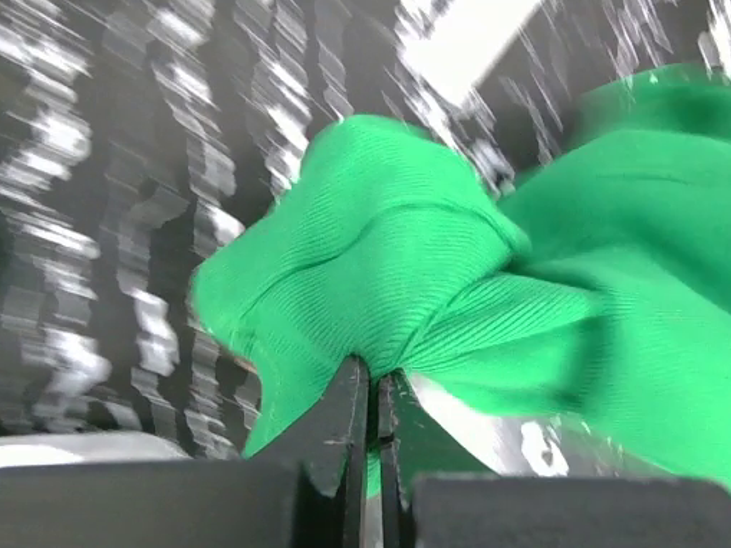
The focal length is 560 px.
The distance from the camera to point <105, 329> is 371mm.
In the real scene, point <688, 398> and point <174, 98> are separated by 355mm, point to point.
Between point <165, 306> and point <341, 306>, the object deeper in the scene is point <165, 306>.
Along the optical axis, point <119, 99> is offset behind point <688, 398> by 239mm.
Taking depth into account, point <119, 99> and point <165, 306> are 142mm apart.
